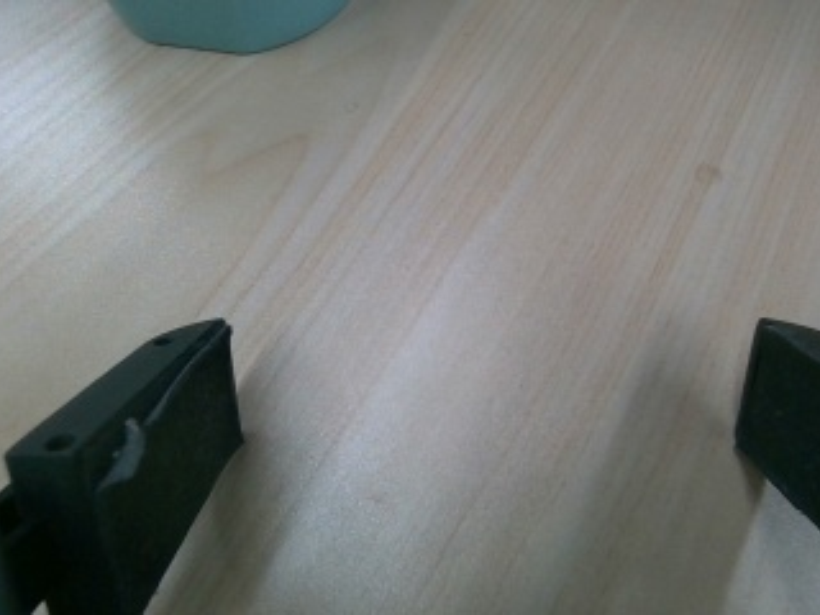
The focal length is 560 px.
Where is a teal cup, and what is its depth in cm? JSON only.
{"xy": [201, 32], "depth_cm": 14.2}
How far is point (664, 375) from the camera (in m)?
0.105
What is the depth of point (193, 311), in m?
0.111
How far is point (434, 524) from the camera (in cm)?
9.3
